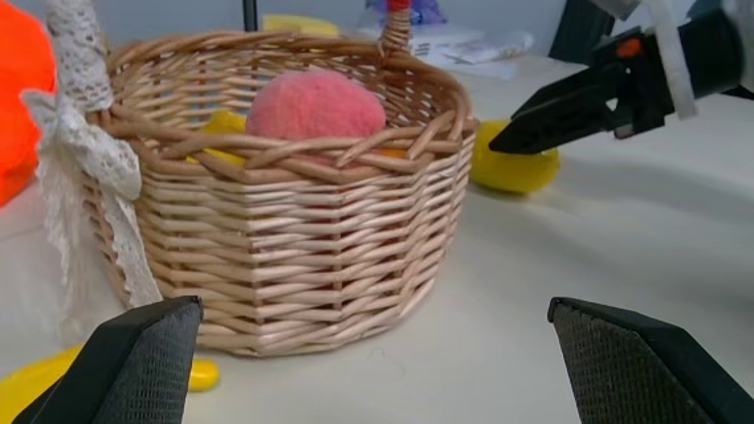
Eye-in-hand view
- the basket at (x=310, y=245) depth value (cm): 21.2
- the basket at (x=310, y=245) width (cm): 15.2
